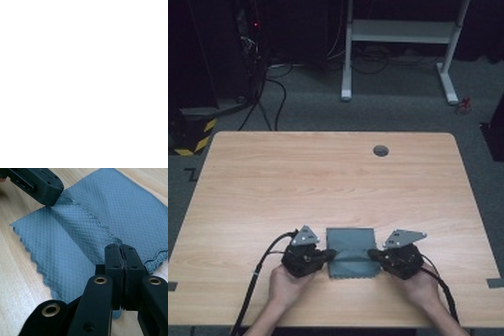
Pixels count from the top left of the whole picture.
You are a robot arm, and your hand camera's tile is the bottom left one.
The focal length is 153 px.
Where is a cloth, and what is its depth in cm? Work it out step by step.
Location: (136, 213)
Endpoints: (41, 273), (158, 199)
Size in the image = sqrt((158 - 41)^2 + (273 - 199)^2) = 138 px
Real size ≈ 12.5 cm
Depth = focal length * real size / size in the image = 153 * 12.5 / 138 = 13.9 cm
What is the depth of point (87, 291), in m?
0.062
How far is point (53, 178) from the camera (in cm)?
13.5
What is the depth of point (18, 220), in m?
0.136
